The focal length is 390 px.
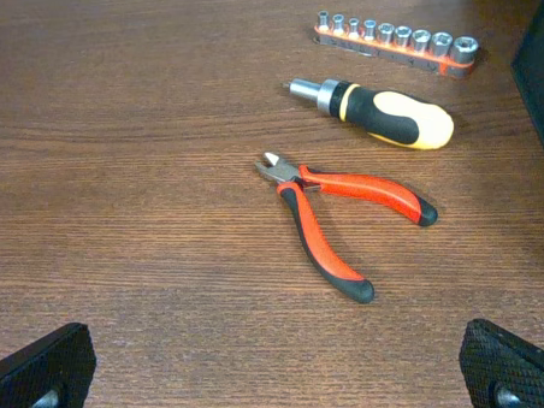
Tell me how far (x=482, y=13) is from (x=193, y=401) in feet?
1.123

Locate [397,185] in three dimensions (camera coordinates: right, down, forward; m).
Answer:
(0.071, -0.010, 0.218)

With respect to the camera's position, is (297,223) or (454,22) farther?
(454,22)

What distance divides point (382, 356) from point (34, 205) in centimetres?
23.6

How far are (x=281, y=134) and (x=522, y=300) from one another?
0.170 metres

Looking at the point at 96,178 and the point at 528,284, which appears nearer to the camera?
the point at 528,284

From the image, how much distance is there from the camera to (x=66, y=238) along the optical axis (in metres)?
0.245

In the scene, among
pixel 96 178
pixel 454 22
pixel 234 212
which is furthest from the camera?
pixel 454 22

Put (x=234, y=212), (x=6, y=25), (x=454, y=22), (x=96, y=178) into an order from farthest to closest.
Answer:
(x=6, y=25) → (x=454, y=22) → (x=96, y=178) → (x=234, y=212)

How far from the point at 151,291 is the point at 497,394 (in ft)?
0.587

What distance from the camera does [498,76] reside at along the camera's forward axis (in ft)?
0.879

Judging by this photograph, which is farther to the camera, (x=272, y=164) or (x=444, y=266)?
(x=272, y=164)

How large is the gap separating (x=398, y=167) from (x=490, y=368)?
0.170m

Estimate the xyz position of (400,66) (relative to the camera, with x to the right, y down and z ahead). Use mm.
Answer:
(95, -101, 286)

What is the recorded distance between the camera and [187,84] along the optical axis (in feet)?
1.005

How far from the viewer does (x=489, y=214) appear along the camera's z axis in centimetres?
21.5

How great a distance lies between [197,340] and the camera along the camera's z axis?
0.657 feet

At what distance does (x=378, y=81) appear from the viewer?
0.281 metres

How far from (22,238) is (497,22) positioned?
37.5cm

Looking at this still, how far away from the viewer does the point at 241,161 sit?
25.8 cm

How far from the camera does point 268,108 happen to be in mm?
281

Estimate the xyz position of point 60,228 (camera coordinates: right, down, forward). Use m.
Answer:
(-0.134, 0.015, 0.249)

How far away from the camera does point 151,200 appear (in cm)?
25.1
